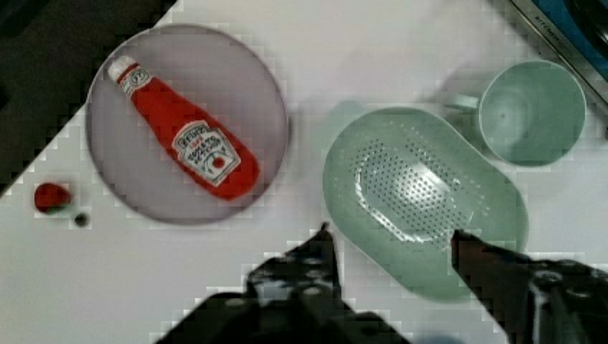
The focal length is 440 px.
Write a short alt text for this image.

Overhead view of a ketchup bottle on a plate next to a pale green strainer and cup on a white surface.

As seen in the photo, which lies farther from the camera: the mint strainer at (423, 197) or the surface at (290, 293)?

the mint strainer at (423, 197)

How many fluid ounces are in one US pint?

16 fluid ounces

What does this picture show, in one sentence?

It shows a robot or hand-held gripper's view of a white surface holding a plate with a red condiment bottle, a green perforated basket and a green cup.

Distance of the surface at (362, 156) from the lens?

approx. 54.8 cm

If I drew a straight line from the surface at (548, 314) to the surface at (290, 293), how long would it be?

approx. 6.8 cm

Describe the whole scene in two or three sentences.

A white surface is seen from above, with a red ketchup bottle lying on a round greyish plate at the left and a small red object beside the plate. To the right are a pale green oval strainer with small holes and a matching green cup. Dark gripper fingers reach in from the bottom edge, and there are dark areas in the top corners.

